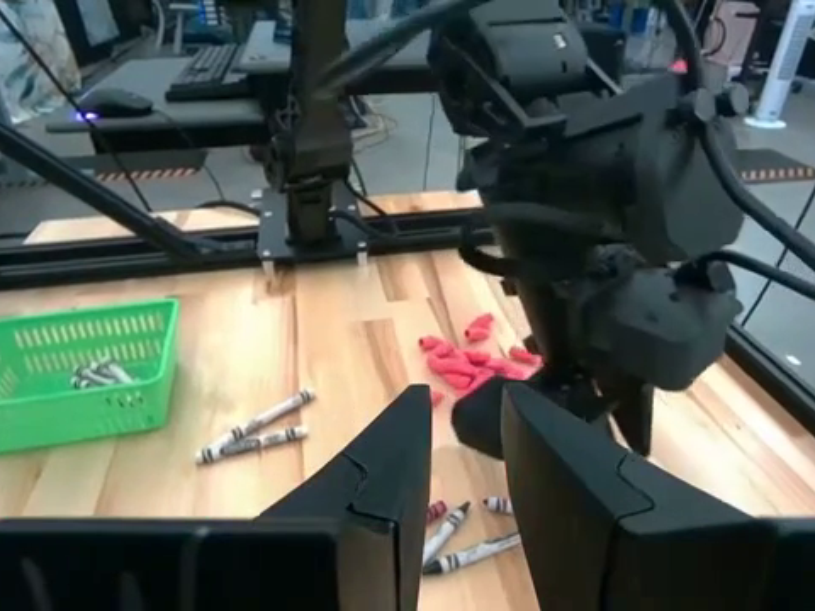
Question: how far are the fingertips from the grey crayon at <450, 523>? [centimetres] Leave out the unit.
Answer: 26.9

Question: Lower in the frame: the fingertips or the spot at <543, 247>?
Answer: the fingertips

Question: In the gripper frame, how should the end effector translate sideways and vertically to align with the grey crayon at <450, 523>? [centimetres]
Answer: right 1.0; down 19.6

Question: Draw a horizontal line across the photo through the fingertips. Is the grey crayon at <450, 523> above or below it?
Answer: below

